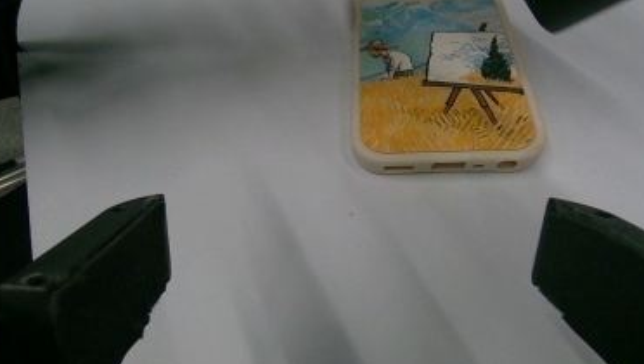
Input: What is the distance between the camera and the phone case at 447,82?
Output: 17.6 cm
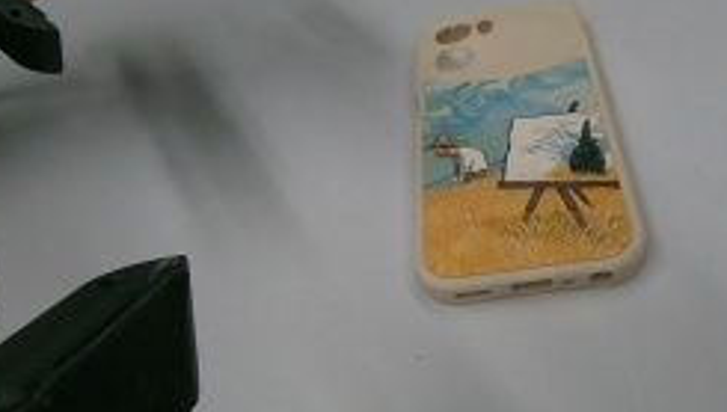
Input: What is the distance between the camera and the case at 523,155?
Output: 24.5 cm
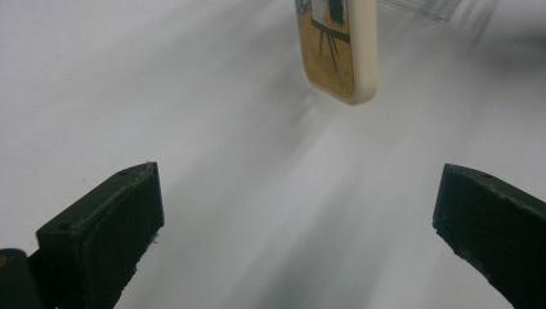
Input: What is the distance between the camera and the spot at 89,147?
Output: 18.8 cm
